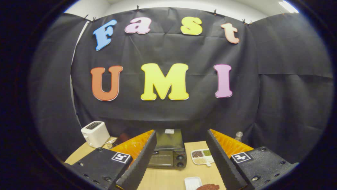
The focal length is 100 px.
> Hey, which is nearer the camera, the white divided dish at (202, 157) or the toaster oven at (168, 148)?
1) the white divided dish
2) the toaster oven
2)
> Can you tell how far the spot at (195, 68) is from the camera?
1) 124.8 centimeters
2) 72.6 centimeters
2)
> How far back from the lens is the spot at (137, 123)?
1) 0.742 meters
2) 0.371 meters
1)
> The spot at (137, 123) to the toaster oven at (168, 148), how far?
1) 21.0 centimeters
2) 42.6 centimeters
2)
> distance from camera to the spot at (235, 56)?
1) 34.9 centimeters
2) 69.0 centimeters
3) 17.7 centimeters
2)
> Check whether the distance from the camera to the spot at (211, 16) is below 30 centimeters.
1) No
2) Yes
1)
